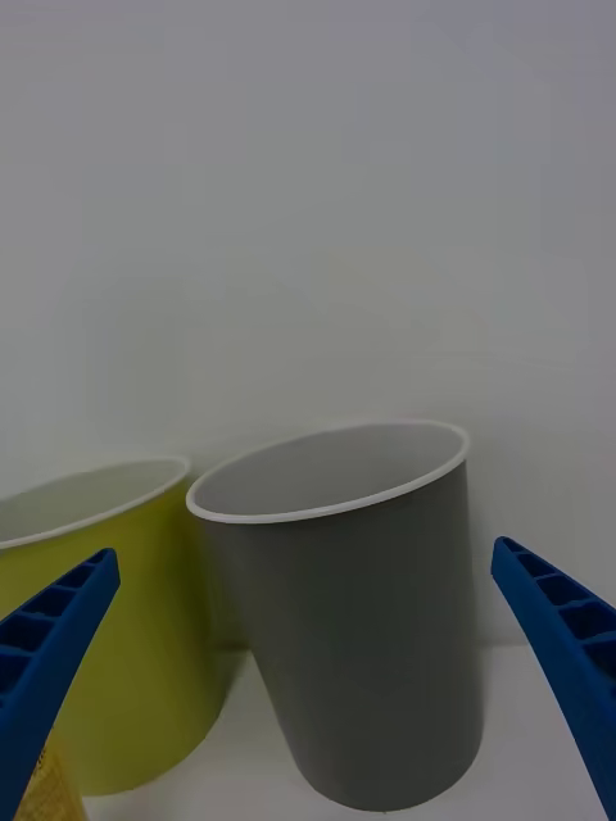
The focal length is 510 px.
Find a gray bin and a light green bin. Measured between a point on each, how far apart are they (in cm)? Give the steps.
Gray bin: pixel (372, 640), depth: about 31.0 cm
Light green bin: pixel (154, 640), depth: about 39.7 cm
Gap in the image plane: about 16.6 cm
Depth gap = 39.7 - 31.0 = 8.7 cm
Distance = sqrt(gap in the image plane^2 + depth gap^2) = sqrt(16.6^2 + 8.7^2) = 18.7 cm
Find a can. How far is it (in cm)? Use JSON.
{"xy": [59, 785], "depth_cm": 25.9}
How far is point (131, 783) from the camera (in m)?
0.406
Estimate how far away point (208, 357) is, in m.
0.493
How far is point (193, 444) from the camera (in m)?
0.519
